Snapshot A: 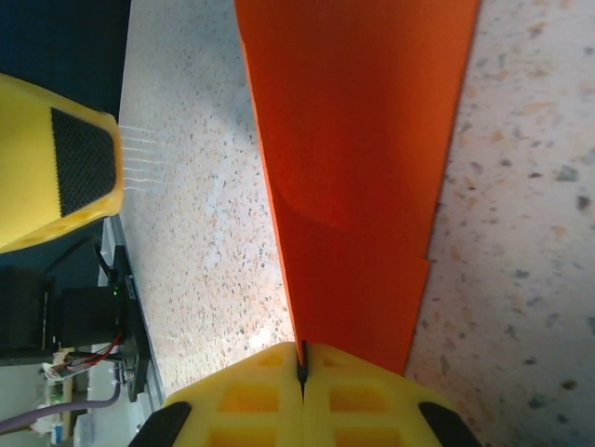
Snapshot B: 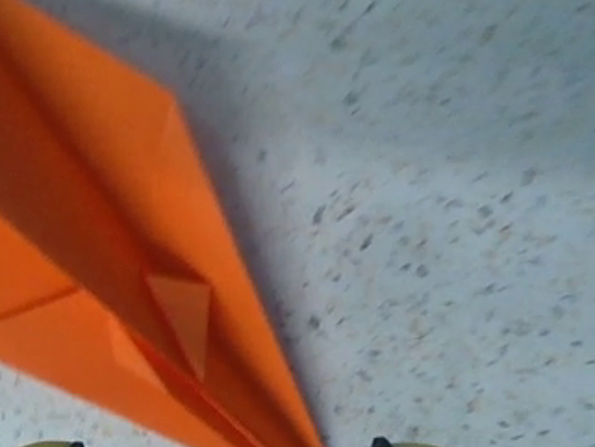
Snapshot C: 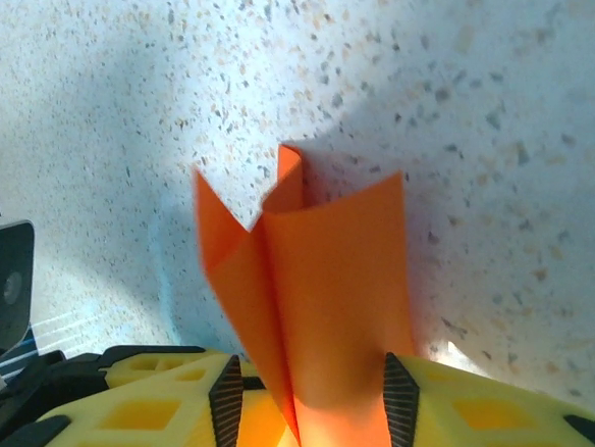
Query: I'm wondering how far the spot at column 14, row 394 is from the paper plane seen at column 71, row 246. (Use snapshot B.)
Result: It's about 6.8 cm.
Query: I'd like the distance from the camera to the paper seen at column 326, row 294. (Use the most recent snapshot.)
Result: That's 9.3 cm.
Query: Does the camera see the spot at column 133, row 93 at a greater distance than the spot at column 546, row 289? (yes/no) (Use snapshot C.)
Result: yes
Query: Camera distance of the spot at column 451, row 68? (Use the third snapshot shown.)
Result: It's about 8.3 cm away.
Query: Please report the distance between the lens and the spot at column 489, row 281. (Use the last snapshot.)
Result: Roughly 8.7 cm.
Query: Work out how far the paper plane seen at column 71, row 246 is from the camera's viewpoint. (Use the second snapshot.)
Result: 19.5 cm, roughly.
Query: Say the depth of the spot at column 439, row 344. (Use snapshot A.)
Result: It's about 8.5 cm away.
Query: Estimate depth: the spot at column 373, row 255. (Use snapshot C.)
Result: Approximately 9.2 cm.
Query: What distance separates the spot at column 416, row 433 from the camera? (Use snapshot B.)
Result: Estimated at 21.6 cm.
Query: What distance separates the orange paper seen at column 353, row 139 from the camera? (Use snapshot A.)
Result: 10.7 cm or so.
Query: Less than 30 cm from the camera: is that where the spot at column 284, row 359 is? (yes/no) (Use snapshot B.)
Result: yes
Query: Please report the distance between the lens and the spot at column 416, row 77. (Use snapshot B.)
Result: About 22.0 cm from the camera.
